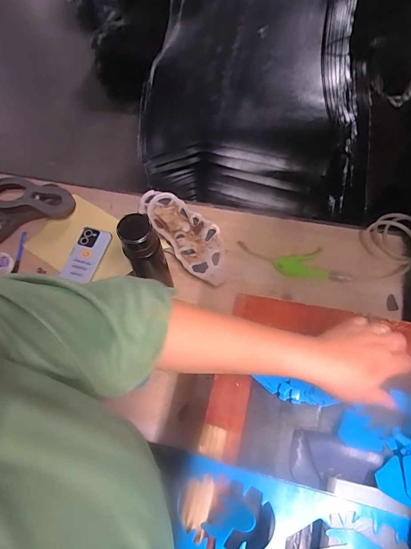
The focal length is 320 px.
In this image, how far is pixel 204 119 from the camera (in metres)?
1.064

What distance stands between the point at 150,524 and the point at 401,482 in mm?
277

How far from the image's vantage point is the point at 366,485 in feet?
1.019

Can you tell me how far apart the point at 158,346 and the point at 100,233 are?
655 mm

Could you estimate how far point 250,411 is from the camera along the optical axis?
0.393 meters

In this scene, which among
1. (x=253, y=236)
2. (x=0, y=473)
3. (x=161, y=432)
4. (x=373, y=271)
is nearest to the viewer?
(x=0, y=473)

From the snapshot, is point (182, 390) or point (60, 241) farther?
point (60, 241)

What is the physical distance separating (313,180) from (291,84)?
0.947ft

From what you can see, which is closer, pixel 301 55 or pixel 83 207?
pixel 83 207

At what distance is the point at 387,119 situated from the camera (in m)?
1.441

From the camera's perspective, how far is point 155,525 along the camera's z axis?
22.4 centimetres

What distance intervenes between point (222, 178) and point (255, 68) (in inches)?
12.46

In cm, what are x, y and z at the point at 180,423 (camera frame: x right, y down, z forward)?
(-5.3, 32.1, 62.7)

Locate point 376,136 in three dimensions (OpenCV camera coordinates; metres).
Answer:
(0.701, -0.516, 1.467)

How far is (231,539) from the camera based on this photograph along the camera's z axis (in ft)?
0.927

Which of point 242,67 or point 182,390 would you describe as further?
point 242,67

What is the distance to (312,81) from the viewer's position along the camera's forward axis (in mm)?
1134

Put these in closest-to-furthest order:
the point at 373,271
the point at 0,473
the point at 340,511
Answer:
the point at 0,473 → the point at 340,511 → the point at 373,271

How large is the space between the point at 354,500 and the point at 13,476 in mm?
329

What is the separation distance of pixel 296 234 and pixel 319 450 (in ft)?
1.954

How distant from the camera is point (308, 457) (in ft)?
1.140

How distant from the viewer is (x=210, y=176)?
3.456 feet

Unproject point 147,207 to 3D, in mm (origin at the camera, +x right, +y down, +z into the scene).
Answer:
(-150, -150, 906)
